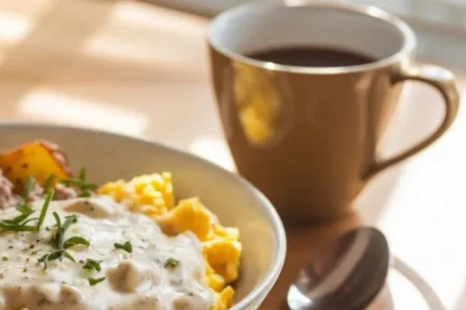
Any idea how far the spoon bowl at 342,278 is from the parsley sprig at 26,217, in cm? 13.7
